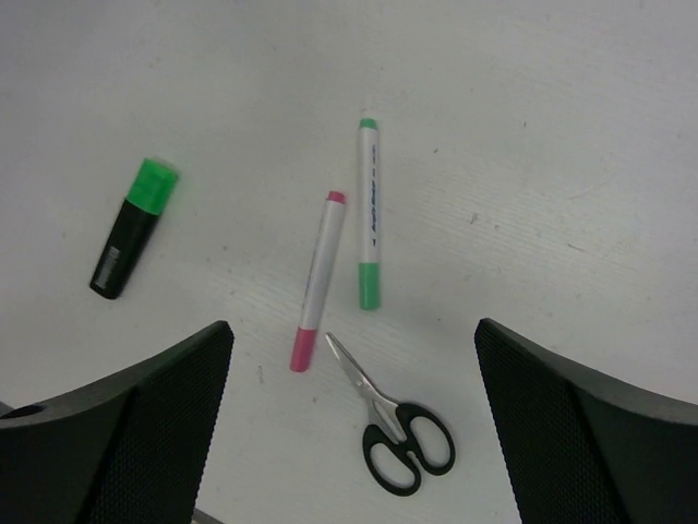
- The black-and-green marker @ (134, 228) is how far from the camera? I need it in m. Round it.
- 0.30 meters.
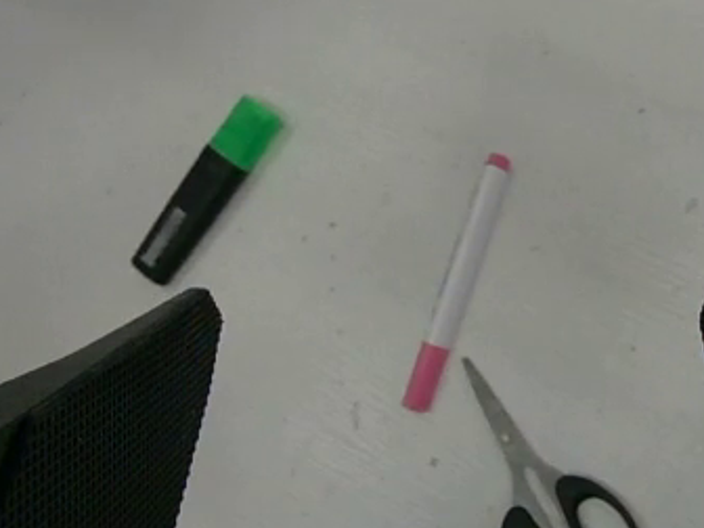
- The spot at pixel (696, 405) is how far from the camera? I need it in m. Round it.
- 0.33 meters.
